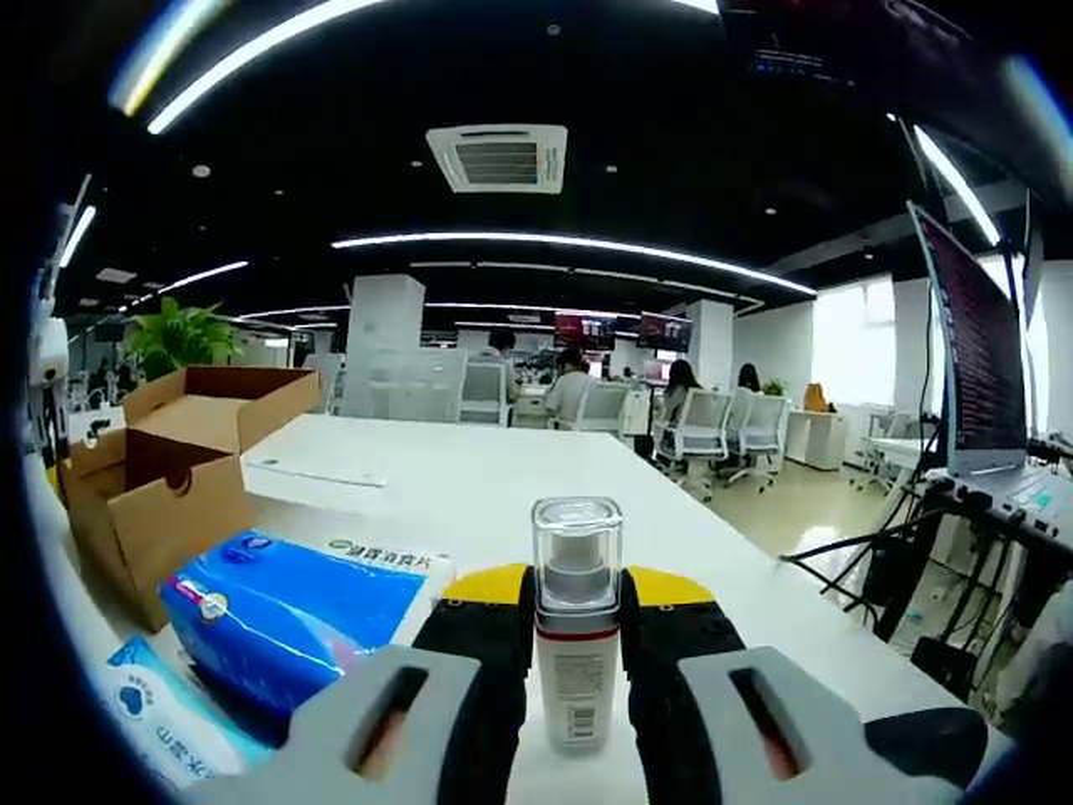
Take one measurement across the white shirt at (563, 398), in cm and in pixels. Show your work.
True span ~ 39.8 cm
Endpoints: (556, 417), (575, 370)
Span in the image = sqrt((575 - 556)**2 + (417 - 370)**2) = 51 px
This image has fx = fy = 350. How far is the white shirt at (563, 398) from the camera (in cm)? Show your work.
Distance = focal length * true span / span in the image = 350 * 39.8 / 51 = 273.1 cm
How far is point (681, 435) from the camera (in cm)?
264.4
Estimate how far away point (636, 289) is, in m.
5.009
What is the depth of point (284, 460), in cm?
47.5
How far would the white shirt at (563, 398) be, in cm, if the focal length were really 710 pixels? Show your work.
Distance = focal length * true span / span in the image = 710 * 39.8 / 51 = 554.1 cm
